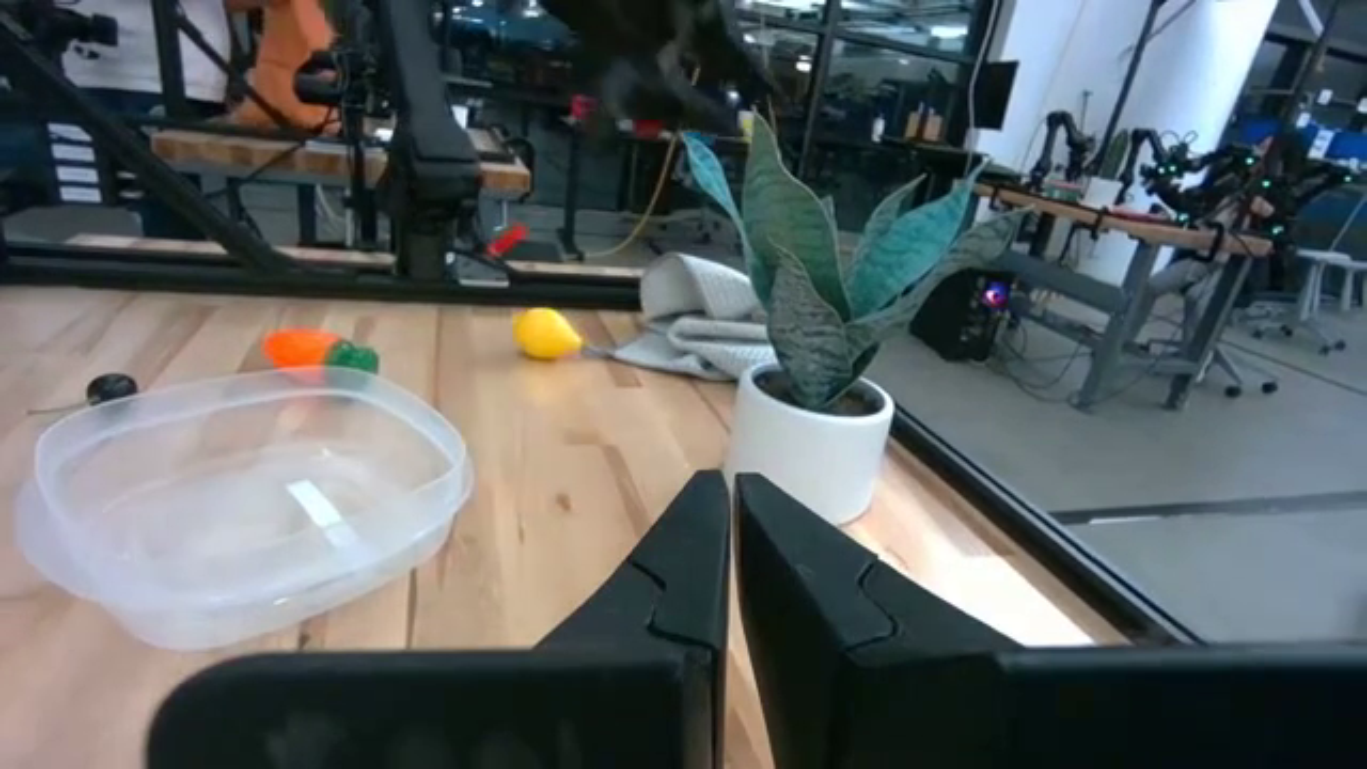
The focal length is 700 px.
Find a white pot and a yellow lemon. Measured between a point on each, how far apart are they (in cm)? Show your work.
White pot: at (814, 449), depth ~ 41.3 cm
Yellow lemon: at (547, 338), depth ~ 60.8 cm
Gap across the image ~ 21.0 cm
Depth gap = 60.8 - 41.3 = 19.5 cm
Distance = sqrt(gap across the image**2 + depth gap**2) = sqrt(21.0**2 + 19.5**2) = 28.7 cm
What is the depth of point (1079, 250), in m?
3.46
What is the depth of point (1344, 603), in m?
1.85
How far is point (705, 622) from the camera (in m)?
0.06
